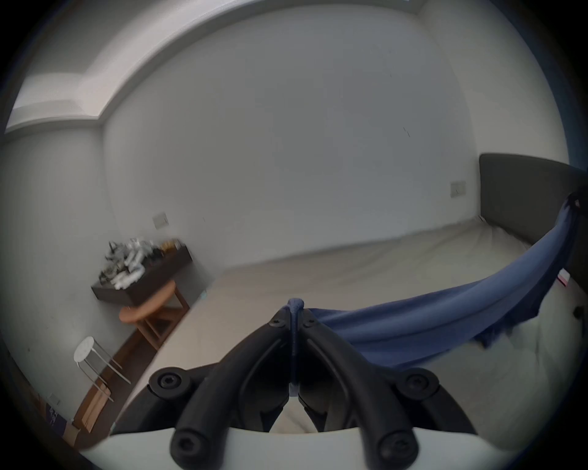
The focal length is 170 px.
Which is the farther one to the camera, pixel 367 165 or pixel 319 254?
pixel 319 254

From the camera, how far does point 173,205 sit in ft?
3.47

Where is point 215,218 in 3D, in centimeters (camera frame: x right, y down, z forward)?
(-51.7, -11.4, 106.0)

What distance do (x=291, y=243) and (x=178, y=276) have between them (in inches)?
42.25

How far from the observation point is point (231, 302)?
2.567ft

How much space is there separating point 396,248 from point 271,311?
73.3 cm

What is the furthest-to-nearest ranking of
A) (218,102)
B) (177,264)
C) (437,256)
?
1. (177,264)
2. (218,102)
3. (437,256)

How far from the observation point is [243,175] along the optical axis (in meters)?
0.95

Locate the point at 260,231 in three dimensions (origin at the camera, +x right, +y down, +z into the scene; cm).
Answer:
(-21.0, -2.8, 106.1)

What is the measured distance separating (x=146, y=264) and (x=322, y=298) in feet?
3.52

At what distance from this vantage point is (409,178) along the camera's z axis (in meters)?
0.85

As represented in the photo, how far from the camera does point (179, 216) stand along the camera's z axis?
108.5 cm

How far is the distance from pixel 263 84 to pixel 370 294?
121.0cm

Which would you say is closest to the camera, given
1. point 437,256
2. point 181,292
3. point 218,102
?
point 437,256

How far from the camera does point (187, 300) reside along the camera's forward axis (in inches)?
54.41

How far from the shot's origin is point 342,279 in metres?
0.76

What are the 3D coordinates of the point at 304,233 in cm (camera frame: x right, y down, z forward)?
(6.2, -1.6, 103.8)

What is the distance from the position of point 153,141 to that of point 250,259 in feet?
3.88

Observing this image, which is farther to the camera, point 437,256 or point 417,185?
point 417,185

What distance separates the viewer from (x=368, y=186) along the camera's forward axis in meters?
0.90

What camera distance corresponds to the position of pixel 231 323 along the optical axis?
2.091ft

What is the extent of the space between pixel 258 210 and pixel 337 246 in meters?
0.53
